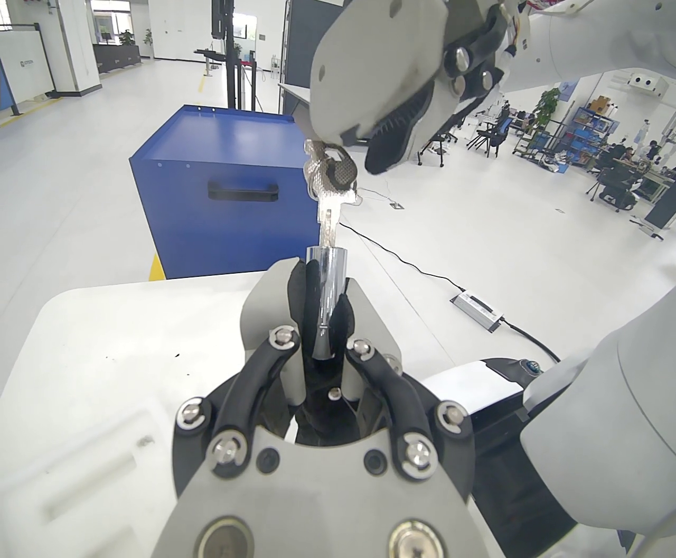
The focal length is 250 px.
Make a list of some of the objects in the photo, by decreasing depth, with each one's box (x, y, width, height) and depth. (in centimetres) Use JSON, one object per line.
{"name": "green potted plant", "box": [119, 30, 17, 15], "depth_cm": 507.7}
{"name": "green potted plant", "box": [533, 87, 28, 42], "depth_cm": 493.4}
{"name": "black office chair", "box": [467, 117, 46, 41], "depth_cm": 482.6}
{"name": "blue storage rack", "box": [556, 107, 62, 58], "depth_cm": 471.0}
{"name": "silver power adapter", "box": [450, 290, 53, 43], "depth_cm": 142.5}
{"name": "blue metal cabinet", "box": [130, 105, 189, 173], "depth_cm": 49.8}

